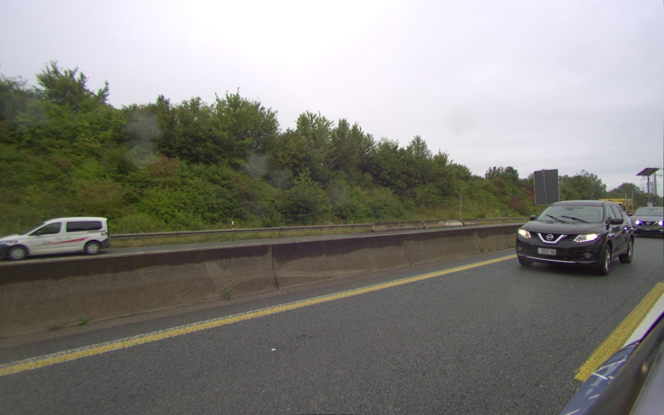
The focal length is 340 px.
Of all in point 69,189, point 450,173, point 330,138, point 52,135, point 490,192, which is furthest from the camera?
point 490,192

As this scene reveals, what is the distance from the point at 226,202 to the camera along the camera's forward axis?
28428mm

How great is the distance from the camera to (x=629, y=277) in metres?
7.18

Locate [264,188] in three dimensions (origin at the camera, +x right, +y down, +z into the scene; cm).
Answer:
(-587, -136, 3214)

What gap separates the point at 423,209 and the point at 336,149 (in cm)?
1530

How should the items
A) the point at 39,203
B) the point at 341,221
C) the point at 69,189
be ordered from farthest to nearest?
1. the point at 341,221
2. the point at 69,189
3. the point at 39,203

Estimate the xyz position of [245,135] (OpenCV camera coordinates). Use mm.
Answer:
(-9815, -7902, 41226)

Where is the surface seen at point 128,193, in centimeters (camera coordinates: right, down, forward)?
(-1482, -75, 2553)

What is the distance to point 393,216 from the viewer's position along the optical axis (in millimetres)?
42155

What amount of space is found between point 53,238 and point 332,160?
35009mm

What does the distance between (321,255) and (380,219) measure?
32.6m

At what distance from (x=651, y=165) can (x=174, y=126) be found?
57.0 metres

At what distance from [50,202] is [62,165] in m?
4.31

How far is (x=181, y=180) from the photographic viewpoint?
28134mm

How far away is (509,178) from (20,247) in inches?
3360

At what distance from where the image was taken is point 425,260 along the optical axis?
925cm

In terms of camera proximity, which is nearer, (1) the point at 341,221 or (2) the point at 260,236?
(2) the point at 260,236

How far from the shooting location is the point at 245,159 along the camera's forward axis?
34944mm

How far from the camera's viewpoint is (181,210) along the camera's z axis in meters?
26.1

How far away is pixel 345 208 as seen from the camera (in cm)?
3870

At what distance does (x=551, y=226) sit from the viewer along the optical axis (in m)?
7.87

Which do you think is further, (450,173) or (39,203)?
(450,173)

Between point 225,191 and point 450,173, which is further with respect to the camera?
point 450,173
